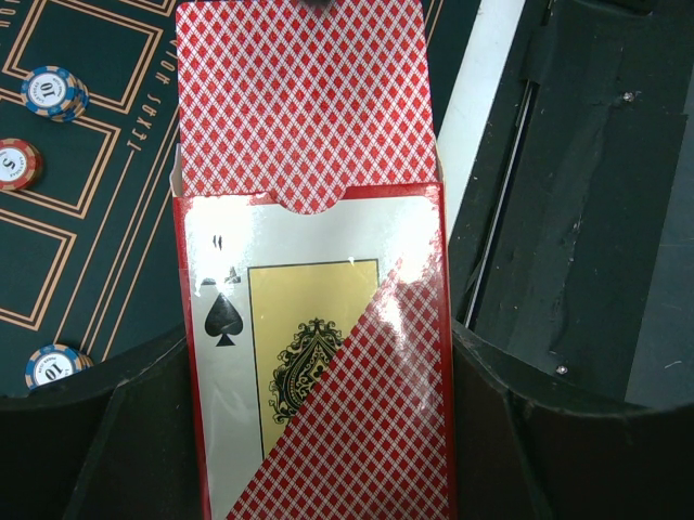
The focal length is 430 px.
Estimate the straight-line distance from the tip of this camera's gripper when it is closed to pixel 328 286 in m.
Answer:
0.050

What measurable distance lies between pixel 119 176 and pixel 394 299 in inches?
12.33

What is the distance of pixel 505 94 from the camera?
1.197 ft

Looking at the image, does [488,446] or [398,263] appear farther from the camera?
[398,263]

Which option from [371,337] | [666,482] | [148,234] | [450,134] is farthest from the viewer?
[450,134]

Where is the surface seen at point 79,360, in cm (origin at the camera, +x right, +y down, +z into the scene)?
(-19.4, 7.0, 30.8)

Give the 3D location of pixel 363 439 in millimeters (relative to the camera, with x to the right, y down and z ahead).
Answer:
(5, 42, 101)

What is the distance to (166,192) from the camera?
13.30 inches

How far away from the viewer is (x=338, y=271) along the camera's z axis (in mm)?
101

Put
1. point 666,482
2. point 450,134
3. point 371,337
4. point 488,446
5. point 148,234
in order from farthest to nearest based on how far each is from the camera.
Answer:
point 450,134, point 148,234, point 371,337, point 488,446, point 666,482

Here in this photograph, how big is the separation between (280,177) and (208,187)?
1.7 centimetres

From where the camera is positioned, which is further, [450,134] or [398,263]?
[450,134]

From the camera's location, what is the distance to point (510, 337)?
0.339 meters

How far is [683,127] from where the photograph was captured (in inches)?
14.47

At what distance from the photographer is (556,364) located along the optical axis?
0.338 m

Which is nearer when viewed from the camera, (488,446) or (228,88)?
(488,446)

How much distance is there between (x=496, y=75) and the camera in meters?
0.366

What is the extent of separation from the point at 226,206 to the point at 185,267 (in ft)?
0.056

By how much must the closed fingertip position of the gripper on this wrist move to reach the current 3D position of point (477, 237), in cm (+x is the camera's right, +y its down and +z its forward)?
(11.4, -3.9, 20.2)

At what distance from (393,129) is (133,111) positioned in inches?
12.37

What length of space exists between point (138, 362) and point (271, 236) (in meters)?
0.040

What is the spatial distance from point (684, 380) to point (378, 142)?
14.92 inches

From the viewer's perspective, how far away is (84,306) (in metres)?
0.325

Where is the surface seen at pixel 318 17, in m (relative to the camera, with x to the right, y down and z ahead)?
(-0.007, -0.063, 0.107)

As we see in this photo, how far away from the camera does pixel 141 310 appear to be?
1.072 feet

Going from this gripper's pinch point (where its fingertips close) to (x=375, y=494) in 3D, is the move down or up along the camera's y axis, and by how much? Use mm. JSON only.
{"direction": "down", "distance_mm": 39}

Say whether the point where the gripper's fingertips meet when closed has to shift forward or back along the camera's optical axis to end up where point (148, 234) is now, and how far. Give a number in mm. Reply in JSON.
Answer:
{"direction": "forward", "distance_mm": 184}
